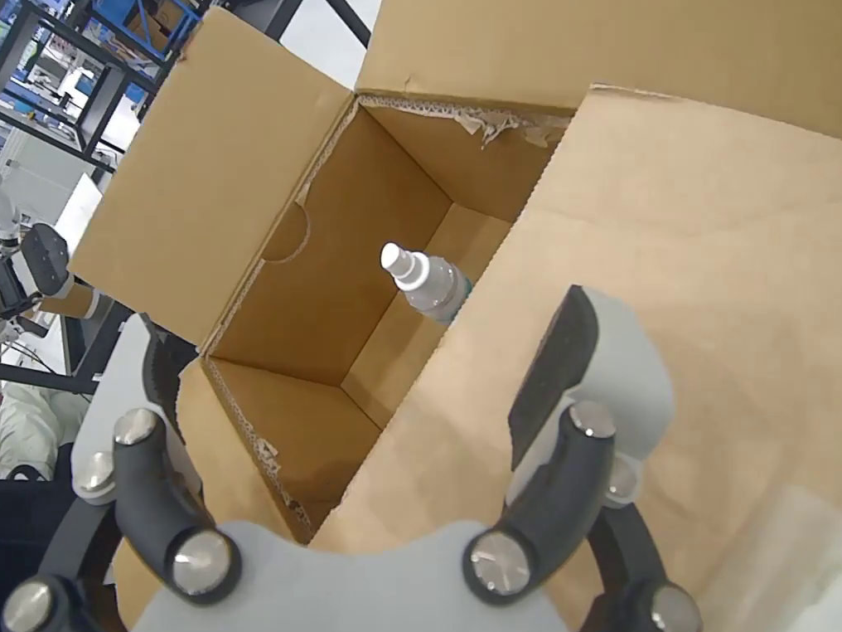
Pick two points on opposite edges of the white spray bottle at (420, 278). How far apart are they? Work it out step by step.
Real span ≈ 3.3 cm
Endpoints: (408, 302), (434, 255)
Span in the image = √((434 - 408)² + (302 - 255)²) = 54 px
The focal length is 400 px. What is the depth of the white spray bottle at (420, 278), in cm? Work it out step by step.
Distance = focal length · real span / span in the image = 400 · 3.3 / 54 = 24.4 cm
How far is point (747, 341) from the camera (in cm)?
10.6
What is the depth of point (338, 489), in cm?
24.3
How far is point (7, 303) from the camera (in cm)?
30.4
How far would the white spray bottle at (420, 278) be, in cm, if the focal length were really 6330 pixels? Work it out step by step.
Distance = focal length · real span / span in the image = 6330 · 3.3 / 54 = 386.8 cm
